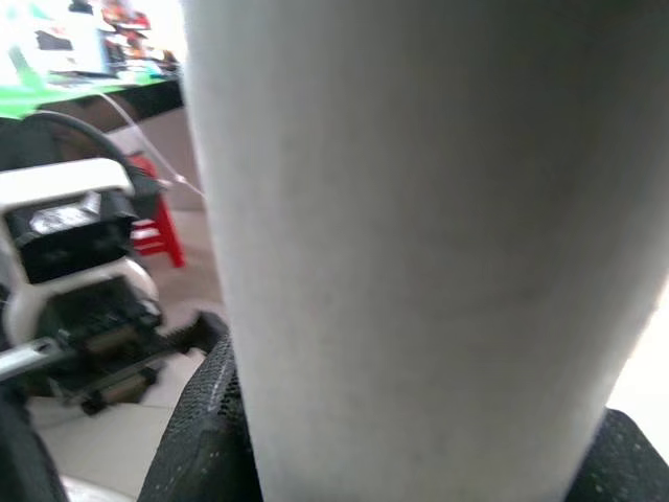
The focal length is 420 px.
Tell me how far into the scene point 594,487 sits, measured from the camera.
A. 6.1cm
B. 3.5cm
A. 6.1cm
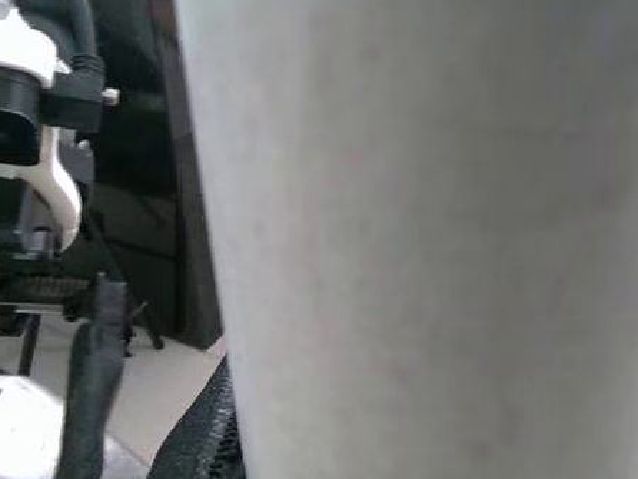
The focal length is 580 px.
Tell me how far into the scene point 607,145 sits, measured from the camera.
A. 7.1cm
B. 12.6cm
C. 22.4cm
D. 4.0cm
D. 4.0cm
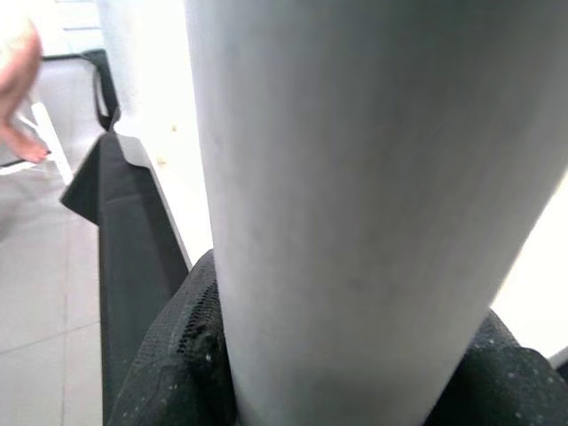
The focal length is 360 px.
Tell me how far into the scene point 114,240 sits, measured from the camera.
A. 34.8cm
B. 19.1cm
A. 34.8cm
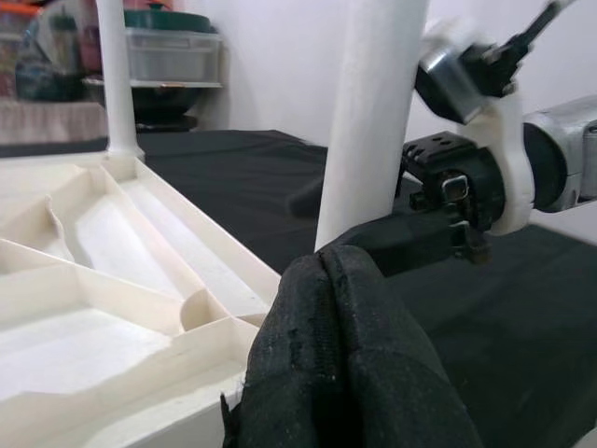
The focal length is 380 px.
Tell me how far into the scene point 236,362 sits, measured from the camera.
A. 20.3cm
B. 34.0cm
A. 20.3cm
